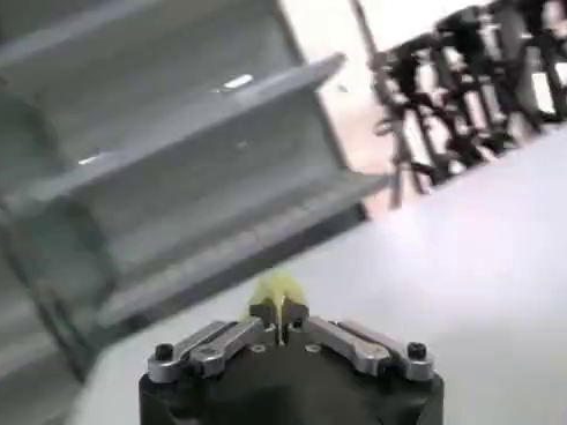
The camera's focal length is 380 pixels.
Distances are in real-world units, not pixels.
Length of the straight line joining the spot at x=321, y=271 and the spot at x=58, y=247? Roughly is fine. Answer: ~78 centimetres.
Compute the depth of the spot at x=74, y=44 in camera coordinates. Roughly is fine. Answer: ~98 centimetres.
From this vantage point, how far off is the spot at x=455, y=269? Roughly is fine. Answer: ~41 centimetres.
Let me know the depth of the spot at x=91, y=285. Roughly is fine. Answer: ~106 centimetres.
